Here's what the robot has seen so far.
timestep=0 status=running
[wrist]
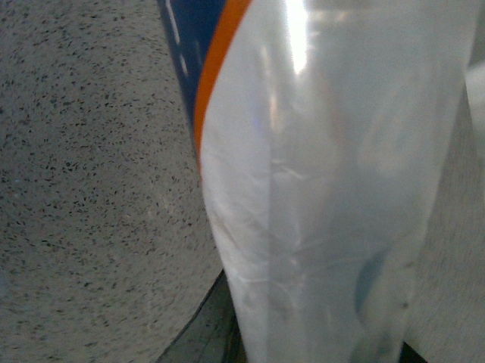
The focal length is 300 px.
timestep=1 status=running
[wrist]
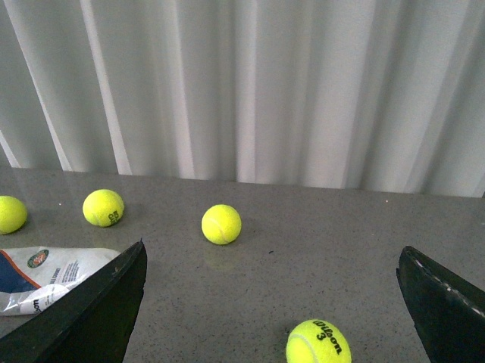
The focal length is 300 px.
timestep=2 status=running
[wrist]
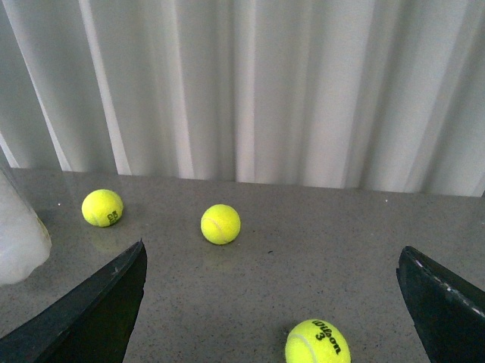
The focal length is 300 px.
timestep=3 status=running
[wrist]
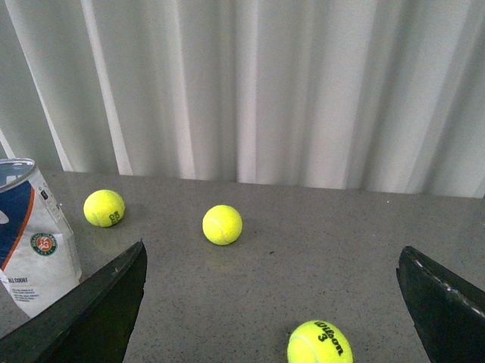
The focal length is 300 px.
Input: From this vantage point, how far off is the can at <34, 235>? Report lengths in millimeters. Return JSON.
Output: {"result_mm": 306}
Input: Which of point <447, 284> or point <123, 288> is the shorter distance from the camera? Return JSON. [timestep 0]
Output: {"result": "point <123, 288>"}
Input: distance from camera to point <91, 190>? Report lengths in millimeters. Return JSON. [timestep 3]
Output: {"result_mm": 676}
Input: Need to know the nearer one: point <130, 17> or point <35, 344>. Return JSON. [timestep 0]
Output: {"result": "point <35, 344>"}
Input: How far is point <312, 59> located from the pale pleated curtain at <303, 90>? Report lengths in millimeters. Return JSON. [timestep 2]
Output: {"result_mm": 65}
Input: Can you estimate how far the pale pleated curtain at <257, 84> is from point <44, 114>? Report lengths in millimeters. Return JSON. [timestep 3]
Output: {"result_mm": 489}
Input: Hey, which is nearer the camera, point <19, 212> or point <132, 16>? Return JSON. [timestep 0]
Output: {"result": "point <19, 212>"}
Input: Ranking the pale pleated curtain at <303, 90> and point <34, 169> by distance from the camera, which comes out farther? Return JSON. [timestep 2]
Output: {"result": "point <34, 169>"}
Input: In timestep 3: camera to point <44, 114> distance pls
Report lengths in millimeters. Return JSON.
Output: {"result_mm": 676}
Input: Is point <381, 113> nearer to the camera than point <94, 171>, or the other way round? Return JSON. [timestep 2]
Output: {"result": "point <381, 113>"}
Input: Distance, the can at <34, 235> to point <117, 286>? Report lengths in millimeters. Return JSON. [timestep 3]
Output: {"result_mm": 291}
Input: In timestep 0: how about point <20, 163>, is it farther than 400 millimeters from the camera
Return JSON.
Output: {"result": false}
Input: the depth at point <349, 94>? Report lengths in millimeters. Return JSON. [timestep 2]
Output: {"result_mm": 582}
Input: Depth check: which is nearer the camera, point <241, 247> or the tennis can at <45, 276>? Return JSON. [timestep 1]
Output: {"result": "tennis can at <45, 276>"}
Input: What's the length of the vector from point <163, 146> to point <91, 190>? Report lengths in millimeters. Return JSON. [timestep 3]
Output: {"result_mm": 191}
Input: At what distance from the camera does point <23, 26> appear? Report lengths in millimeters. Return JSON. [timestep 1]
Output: {"result_mm": 559}
